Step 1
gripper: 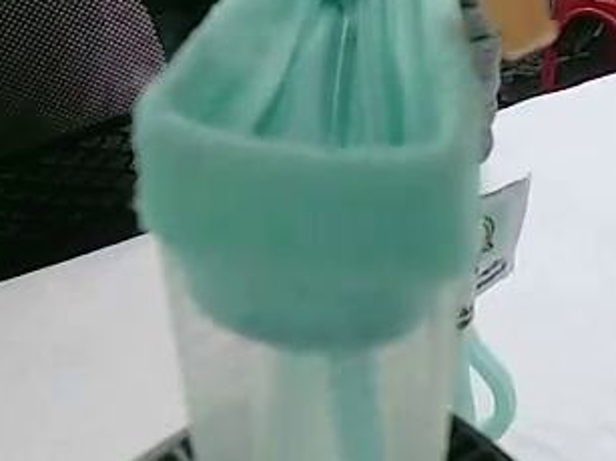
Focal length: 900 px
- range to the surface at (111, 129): 69.0 cm.
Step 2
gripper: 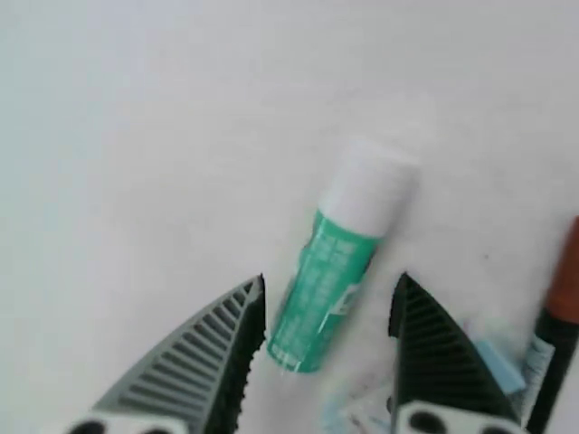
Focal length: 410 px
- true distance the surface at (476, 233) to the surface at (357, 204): 4.0 cm.
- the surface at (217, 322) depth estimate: 10.6 cm.
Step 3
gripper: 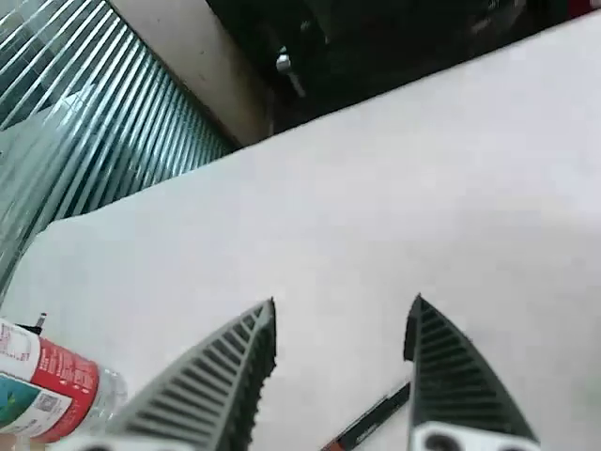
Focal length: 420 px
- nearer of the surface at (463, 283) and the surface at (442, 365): The surface at (442, 365).
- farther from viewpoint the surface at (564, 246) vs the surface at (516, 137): The surface at (516, 137).
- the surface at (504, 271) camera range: 27.6 cm.
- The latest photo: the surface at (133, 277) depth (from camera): 44.1 cm.
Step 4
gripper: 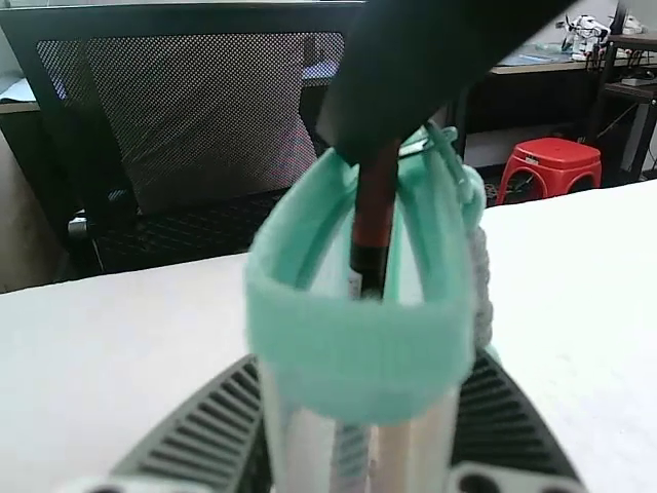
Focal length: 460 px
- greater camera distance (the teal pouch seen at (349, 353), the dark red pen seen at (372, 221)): The dark red pen.
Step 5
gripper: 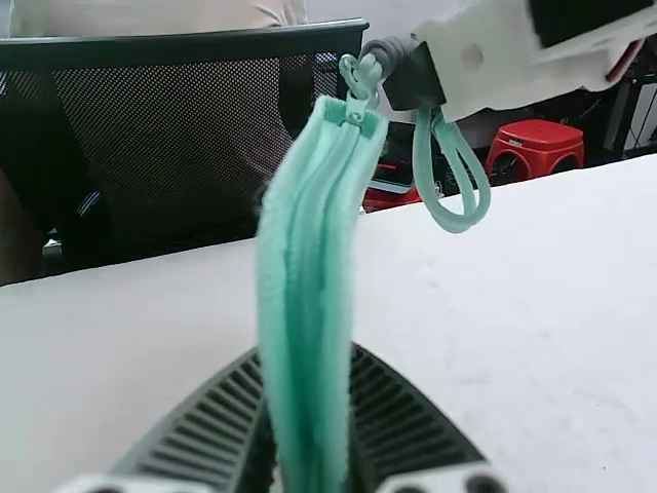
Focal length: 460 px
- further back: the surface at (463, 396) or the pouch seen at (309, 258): The surface at (463, 396).
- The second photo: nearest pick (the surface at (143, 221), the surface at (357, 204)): The surface at (357, 204).
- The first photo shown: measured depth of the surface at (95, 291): 44.3 cm.
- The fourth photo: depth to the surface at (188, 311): 40.8 cm.
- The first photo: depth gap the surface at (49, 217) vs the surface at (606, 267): 29.0 cm.
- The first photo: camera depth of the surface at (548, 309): 37.6 cm.
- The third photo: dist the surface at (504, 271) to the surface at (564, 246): 3.9 cm.
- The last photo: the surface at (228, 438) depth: 8.7 cm.
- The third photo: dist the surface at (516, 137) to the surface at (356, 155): 13.8 cm.
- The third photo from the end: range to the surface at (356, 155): 41.3 cm.
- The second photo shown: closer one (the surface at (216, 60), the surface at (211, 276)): The surface at (216, 60).
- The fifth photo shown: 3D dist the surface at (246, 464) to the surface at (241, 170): 66.7 cm.
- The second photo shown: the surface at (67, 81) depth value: 17.9 cm.
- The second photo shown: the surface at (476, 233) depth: 13.3 cm.
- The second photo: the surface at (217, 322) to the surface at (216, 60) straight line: 9.4 cm.
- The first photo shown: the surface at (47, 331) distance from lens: 42.0 cm.
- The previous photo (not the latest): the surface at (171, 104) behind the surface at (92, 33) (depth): 8.4 cm.
